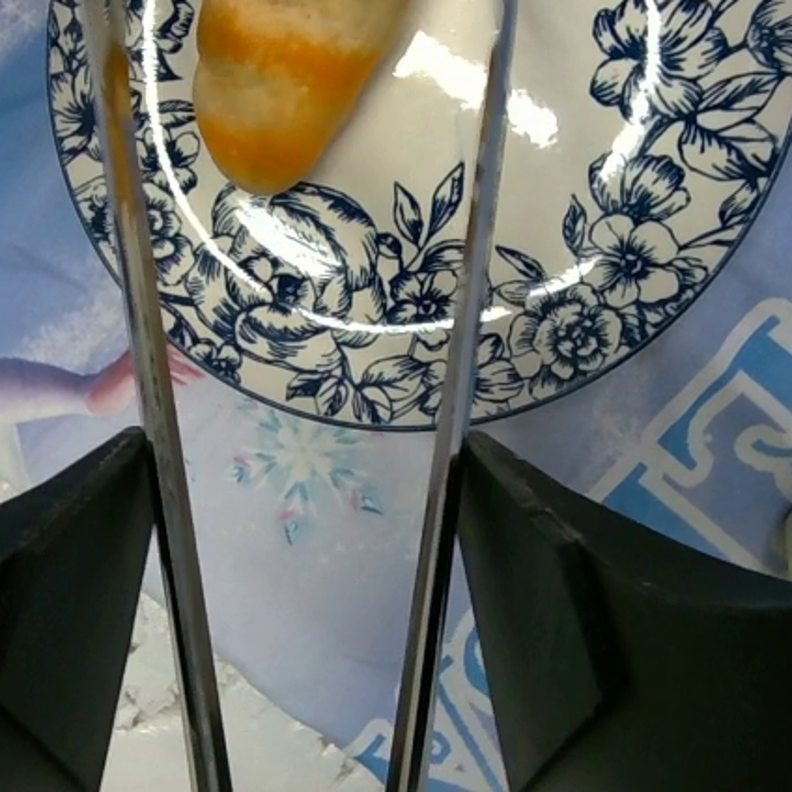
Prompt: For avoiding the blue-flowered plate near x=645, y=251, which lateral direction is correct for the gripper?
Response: Left.

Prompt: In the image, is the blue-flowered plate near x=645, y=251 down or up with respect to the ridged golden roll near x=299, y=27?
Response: Down.

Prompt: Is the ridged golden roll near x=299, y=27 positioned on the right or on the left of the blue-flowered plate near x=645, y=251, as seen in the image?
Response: Left.

